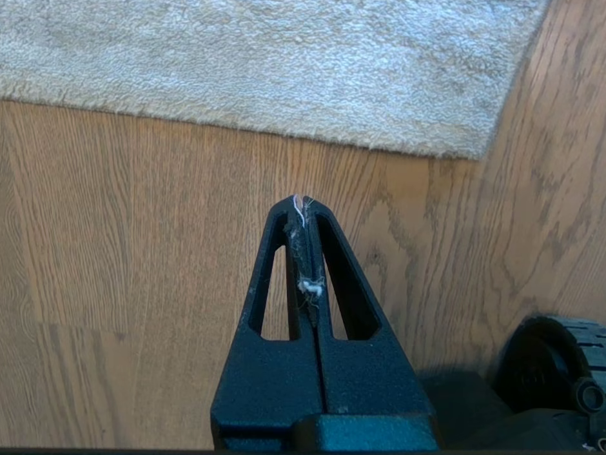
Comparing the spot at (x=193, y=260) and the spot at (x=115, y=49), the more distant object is the spot at (x=193, y=260).
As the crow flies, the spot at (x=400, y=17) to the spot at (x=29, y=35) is 13.4 inches.
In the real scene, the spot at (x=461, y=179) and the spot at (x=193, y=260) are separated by 12.2 inches, point to point.
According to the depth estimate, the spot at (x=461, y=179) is 18.2 inches from the camera.
